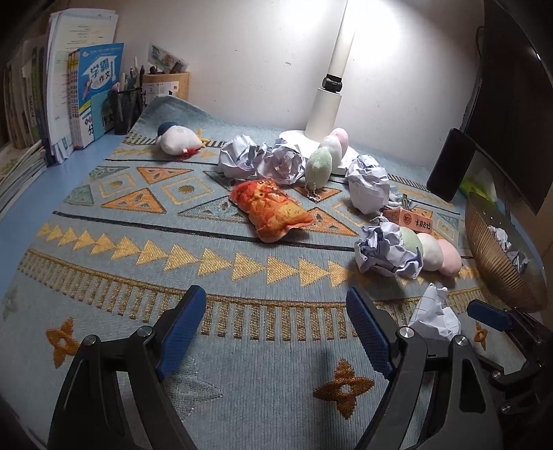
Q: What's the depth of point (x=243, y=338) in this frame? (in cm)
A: 11.9 centimetres
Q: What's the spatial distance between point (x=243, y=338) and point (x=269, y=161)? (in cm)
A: 18.0 centimetres
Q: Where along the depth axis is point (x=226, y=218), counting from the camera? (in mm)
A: 193 millimetres
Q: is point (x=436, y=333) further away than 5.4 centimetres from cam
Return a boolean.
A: True
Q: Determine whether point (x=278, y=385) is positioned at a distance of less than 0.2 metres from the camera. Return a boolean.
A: True
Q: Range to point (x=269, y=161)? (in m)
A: 0.226 metres
